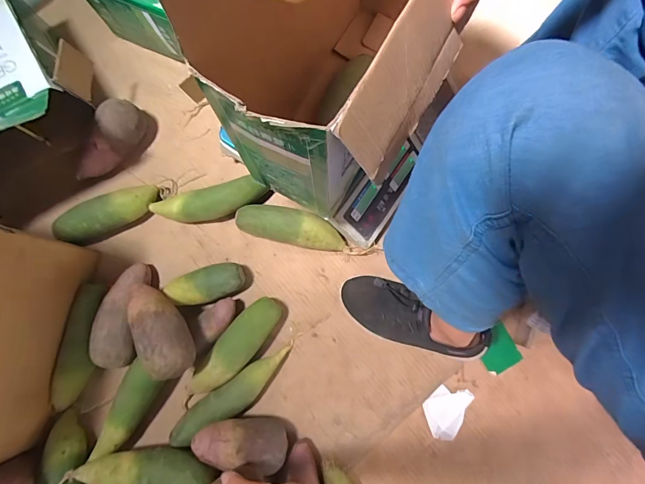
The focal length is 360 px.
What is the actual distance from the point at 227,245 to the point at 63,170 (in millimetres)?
372

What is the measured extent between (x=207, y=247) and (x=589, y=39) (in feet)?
2.043

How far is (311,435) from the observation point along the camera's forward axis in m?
0.584

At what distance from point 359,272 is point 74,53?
60.1 cm

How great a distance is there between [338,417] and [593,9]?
0.656 meters

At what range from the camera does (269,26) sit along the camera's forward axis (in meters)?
0.403

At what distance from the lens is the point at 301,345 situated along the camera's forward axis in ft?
2.027

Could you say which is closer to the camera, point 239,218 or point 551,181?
point 551,181

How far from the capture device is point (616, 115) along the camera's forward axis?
0.196 metres

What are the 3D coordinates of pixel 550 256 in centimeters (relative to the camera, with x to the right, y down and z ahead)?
(15.1, 1.0, 23.9)

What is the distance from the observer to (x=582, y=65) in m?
0.199

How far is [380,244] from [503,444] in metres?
0.381

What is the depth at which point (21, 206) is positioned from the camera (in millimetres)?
684

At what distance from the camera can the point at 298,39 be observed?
1.541ft

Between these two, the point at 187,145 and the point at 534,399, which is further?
the point at 187,145

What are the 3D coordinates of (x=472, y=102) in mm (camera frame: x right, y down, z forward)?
(96, -89, 232)

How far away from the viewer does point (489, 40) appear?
2.272 feet

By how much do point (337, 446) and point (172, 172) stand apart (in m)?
0.570

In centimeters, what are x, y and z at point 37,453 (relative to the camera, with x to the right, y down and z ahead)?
(-44.1, 32.7, 55.9)

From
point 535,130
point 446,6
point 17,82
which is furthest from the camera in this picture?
point 17,82

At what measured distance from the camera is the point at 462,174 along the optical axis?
24.4 cm

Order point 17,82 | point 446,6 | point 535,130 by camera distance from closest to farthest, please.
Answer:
point 535,130 → point 446,6 → point 17,82

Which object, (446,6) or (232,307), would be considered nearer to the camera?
(446,6)
